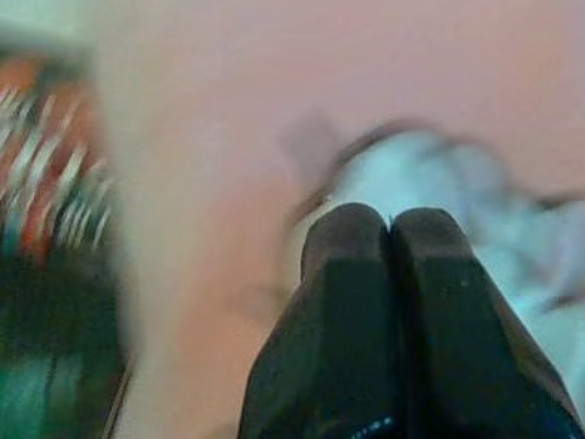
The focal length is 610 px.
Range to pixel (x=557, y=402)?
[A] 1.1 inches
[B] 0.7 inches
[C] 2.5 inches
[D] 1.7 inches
[C] 2.5 inches
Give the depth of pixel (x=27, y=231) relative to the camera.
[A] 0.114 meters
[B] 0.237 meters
[B] 0.237 meters
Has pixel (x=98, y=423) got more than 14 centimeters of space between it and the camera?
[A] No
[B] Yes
[B] Yes
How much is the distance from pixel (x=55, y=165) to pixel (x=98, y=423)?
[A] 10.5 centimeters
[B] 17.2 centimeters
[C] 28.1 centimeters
[A] 10.5 centimeters
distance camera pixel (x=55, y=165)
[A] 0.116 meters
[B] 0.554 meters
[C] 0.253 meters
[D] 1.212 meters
[C] 0.253 meters
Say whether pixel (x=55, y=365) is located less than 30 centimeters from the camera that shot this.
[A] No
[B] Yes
[B] Yes
